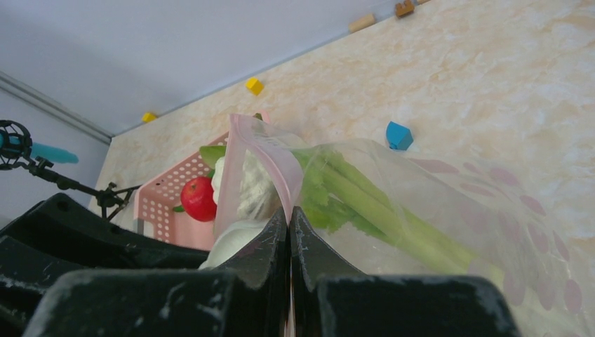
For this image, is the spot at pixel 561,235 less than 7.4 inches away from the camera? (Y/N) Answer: N
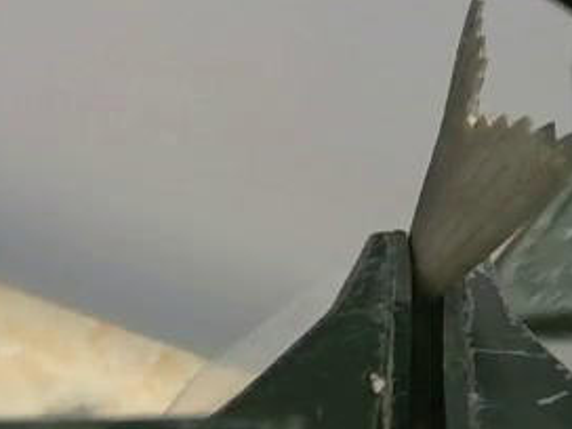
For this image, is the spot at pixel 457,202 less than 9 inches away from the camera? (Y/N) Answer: Y
